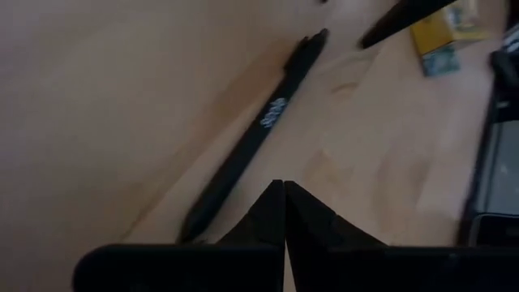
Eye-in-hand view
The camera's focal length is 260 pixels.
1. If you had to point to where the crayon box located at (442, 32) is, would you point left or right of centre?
right
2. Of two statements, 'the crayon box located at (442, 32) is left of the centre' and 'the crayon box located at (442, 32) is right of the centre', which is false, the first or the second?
the first
